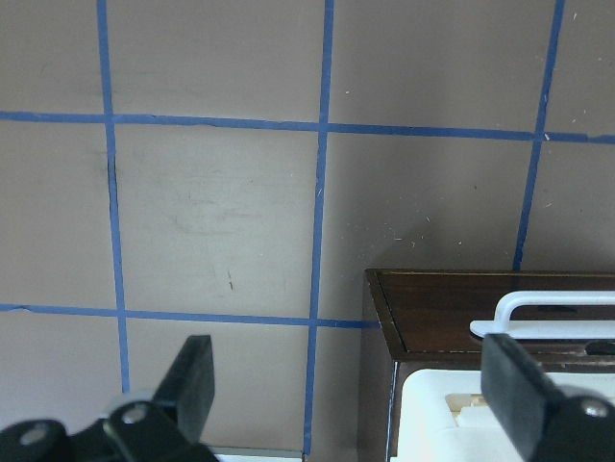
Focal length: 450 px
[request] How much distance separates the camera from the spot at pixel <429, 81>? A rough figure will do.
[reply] 48 centimetres.
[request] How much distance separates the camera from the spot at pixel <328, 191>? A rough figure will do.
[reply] 51 centimetres.
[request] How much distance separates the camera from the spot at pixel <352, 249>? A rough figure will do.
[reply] 53 centimetres.
